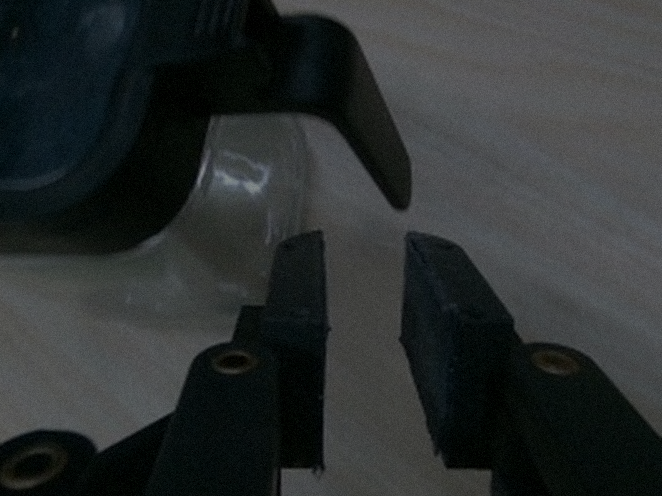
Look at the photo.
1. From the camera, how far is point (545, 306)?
5.7 in.
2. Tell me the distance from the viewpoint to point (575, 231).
5.8 in.
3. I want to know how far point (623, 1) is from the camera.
6.6 in.
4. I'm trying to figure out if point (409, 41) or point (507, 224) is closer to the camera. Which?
Point (507, 224).
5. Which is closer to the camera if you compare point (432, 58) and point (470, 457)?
Point (470, 457).
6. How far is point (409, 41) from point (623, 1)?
2.6 in.
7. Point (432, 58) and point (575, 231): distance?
2.8 in.
